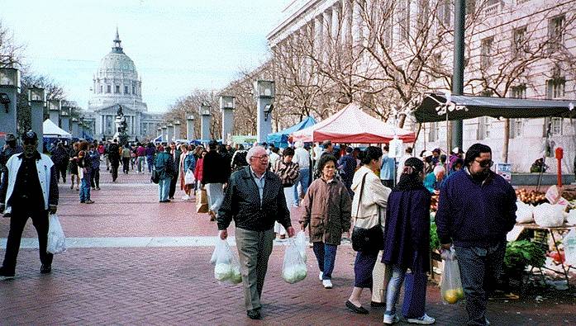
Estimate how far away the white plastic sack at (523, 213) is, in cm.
727.0
